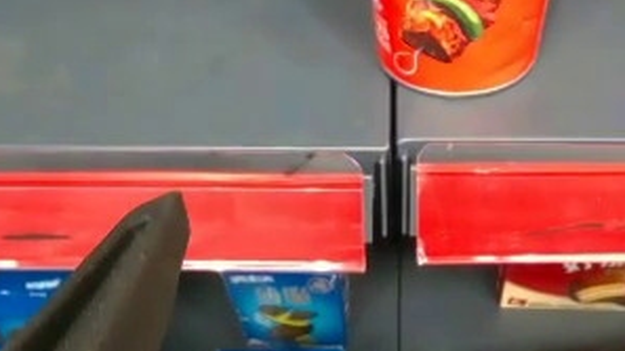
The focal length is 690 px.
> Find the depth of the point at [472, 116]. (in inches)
It's roughly 9.9 in from the lens.
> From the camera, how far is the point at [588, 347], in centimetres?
It's 54.5 cm away.
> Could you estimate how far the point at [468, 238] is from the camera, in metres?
Around 0.246 m.
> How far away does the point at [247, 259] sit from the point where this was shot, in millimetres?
I'd say 264 mm.
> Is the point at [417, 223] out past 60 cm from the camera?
no
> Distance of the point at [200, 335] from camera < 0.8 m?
yes
